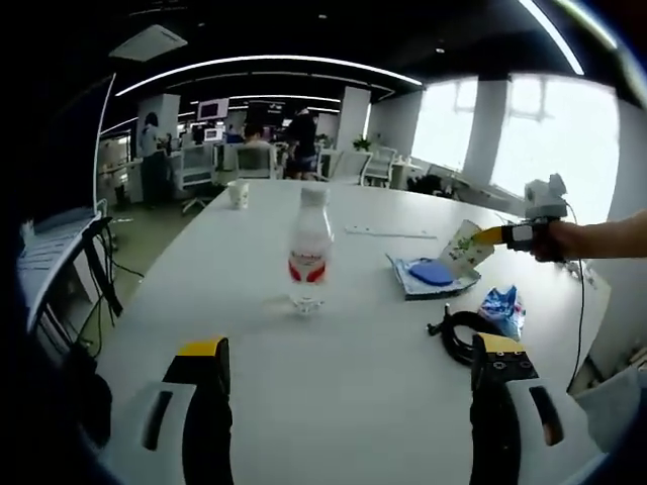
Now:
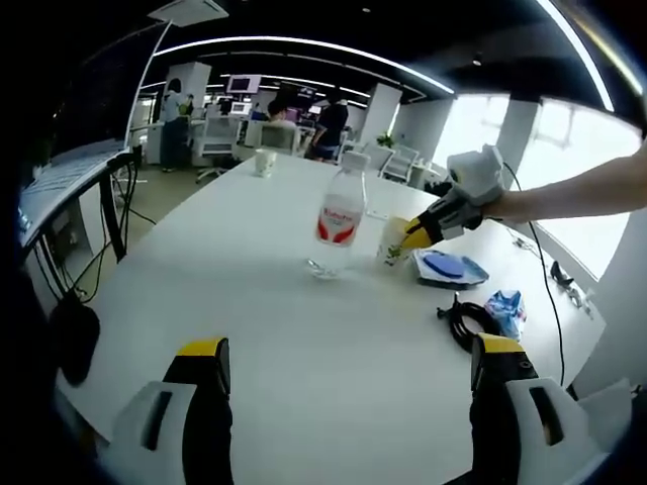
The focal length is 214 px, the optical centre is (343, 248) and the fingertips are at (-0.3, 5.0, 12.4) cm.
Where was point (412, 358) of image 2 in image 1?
[403, 381]
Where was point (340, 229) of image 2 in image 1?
[311, 268]
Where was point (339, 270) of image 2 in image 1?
[321, 301]
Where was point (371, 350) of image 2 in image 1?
[360, 379]
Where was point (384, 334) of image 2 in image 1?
[373, 362]
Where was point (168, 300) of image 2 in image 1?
[166, 357]
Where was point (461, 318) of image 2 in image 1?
[453, 330]
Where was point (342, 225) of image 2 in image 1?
[312, 265]
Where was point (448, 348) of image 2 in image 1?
[440, 362]
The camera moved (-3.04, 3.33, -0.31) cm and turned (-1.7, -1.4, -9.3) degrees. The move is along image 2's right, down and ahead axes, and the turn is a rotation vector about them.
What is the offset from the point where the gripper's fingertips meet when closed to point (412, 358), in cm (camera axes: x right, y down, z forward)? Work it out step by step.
In image 1: (403, 381)
Lens distortion: too large to triangulate
Depth by eye ≈ 22.4 cm
Right of the camera ≈ 8.3 cm
Down from the camera ≈ 13.2 cm
Offset = (right, down, depth) − fingertips = (8.3, 13.2, 22.4) − (-0.3, 5.0, 12.4) = (8.6, 8.2, 10.0) cm
Between the fingers? no
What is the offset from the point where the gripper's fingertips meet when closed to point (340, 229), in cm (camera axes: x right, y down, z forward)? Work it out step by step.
In image 1: (311, 268)
Lens distortion: small
Without the rotation = (311, 268) rotated by (1.7, 1.4, 9.3) degrees = (314, 257)
Shift in y = 257 − 229 = 28 px
Pixels from centre = 257 − 248 = 9 px
Depth = (focal length × move down − pixels from centre × move ahead) / shift = (214 × 3.33 − 9 × (-0.31)) / 28 = (712.62 − (-2.79)) / 28 = 715.41 / 28 = 25.6 cm
Right of the camera = (x − centre x) × depth / focal length = (340 − 343) × 25.6 / 214 = -0.4 cm
Down from the camera = (y − centre y) × depth / focal length = (229 − 248) × 25.6 / 214 = -2.3 cm
Offset = (right, down, depth) − fingertips = (-0.4, -2.3, 25.6) − (-0.3, 5.0, 12.4) = (-0.1, -7.3, 13.2) cm
Between the fingers? no
